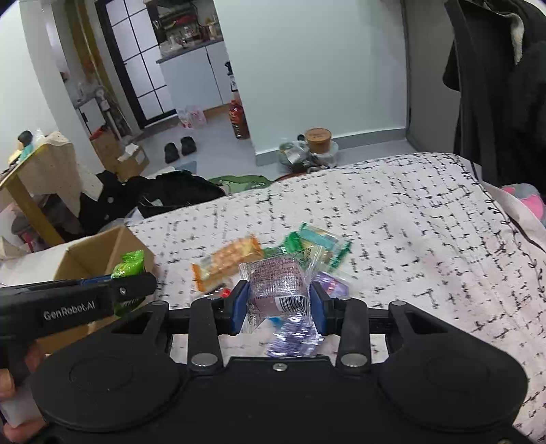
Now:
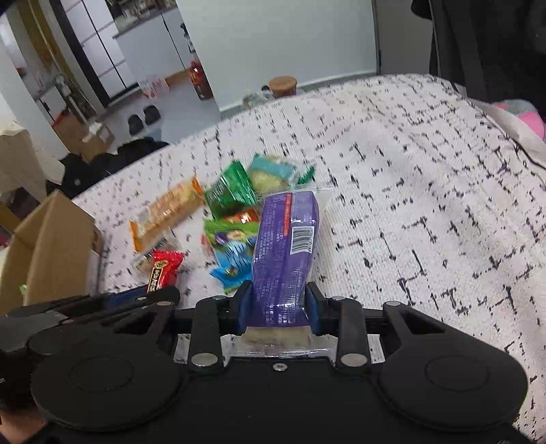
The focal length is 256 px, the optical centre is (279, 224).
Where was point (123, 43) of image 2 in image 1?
[166, 69]
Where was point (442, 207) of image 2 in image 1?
[445, 282]
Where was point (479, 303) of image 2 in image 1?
hidden
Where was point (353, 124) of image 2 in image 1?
[384, 207]
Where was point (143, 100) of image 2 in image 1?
[180, 128]
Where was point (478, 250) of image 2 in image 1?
[467, 316]
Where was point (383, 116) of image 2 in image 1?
[409, 199]
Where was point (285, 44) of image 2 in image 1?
[323, 96]
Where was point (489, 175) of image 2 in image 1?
[488, 254]
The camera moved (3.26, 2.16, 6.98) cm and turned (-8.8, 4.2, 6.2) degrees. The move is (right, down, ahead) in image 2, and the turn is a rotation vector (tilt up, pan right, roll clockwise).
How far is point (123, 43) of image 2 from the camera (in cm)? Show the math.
Same point in image 1: (166, 69)
Lens distortion: too large to triangulate
Depth by eye ≈ 151.8 cm
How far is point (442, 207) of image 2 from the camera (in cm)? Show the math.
Same point in image 1: (445, 282)
Lens distortion: too large to triangulate
Depth by eye ≈ 18.2 cm
